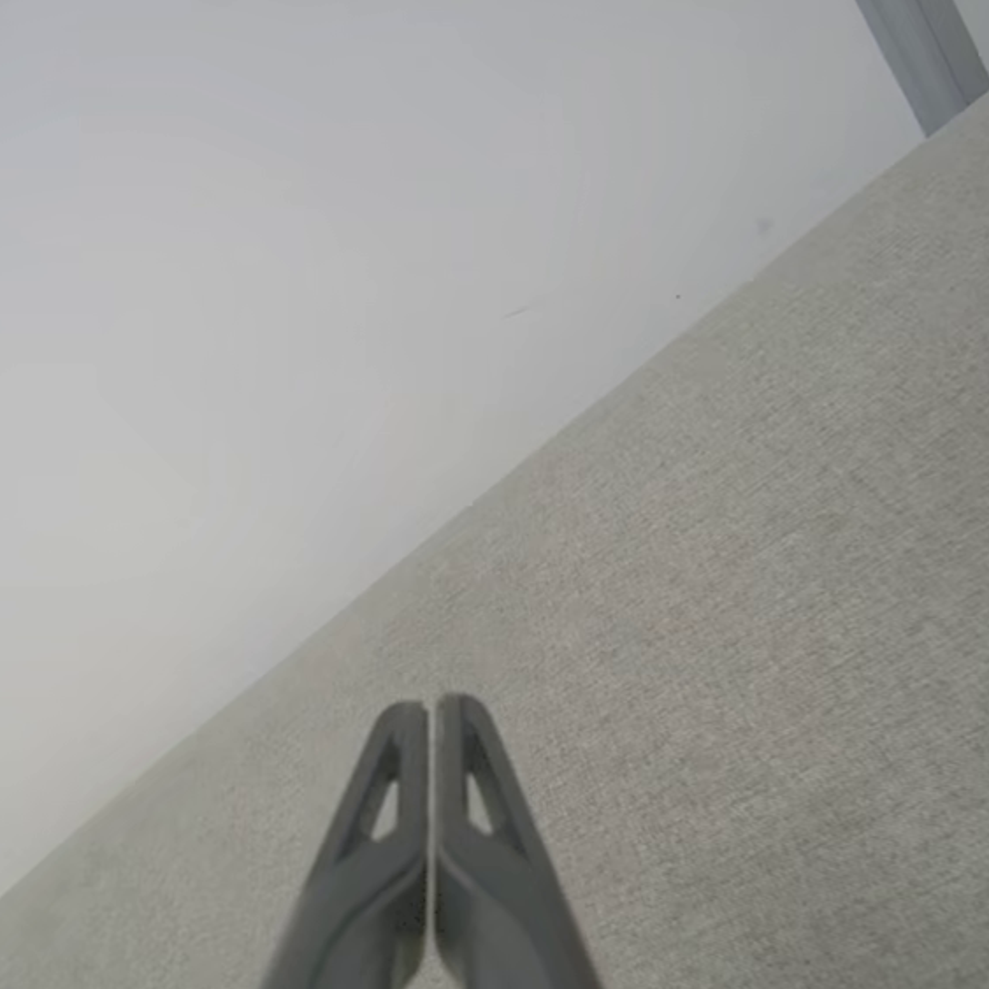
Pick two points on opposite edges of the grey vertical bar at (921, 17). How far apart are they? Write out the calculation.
Actual span ≈ 4.8 cm
Edge pixels: (877, 40), (952, 2)
Span in the image = √((952 - 877)² + (40 - 2)²) = 84 px
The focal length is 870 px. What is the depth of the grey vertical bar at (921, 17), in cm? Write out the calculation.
Depth = focal length × actual span / span in the image = 870 × 4.8 / 84 = 49.7 cm
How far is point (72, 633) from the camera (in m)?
0.626
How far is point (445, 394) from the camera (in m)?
0.604
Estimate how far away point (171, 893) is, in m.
0.386
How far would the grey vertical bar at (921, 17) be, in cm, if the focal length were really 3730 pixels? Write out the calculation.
Depth = focal length × actual span / span in the image = 3730 × 4.8 / 84 = 213.1 cm
